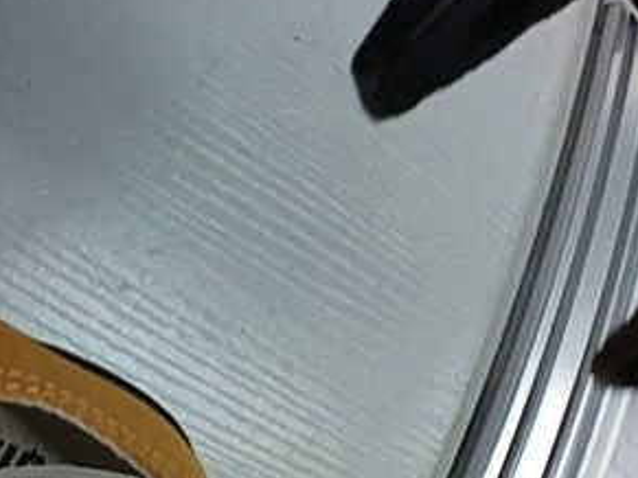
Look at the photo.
distance camera to the spot at pixel (588, 286) = 13.4 inches.
distance camera to the spot at pixel (220, 463) = 9.2 inches.
distance camera to the spot at pixel (209, 88) = 9.3 inches.
distance camera to the spot at pixel (334, 404) = 10.3 inches.
distance camera to the spot at pixel (487, 257) = 12.4 inches.
